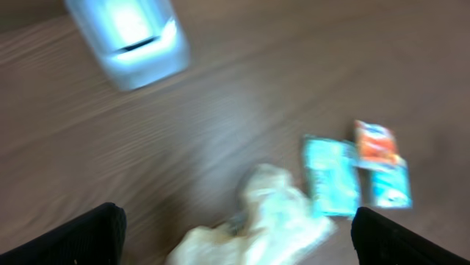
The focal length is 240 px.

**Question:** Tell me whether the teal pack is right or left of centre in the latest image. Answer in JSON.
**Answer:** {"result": "right"}

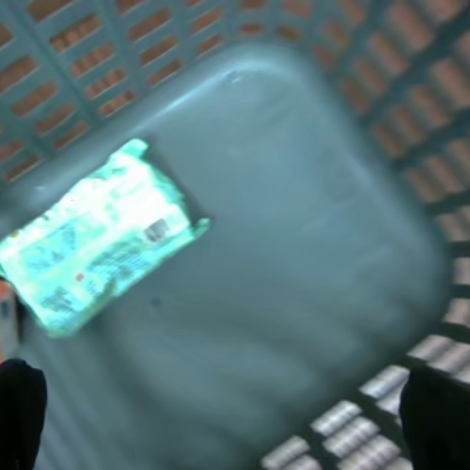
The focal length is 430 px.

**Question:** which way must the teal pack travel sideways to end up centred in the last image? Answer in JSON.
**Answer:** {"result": "right"}

